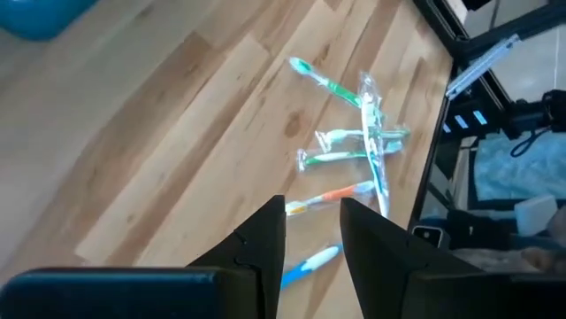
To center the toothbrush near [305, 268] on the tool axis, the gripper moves 1 centimeter to the right and 17 centimeters down.
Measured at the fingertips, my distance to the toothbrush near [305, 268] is 24 centimeters.
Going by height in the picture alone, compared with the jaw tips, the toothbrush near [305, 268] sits lower.
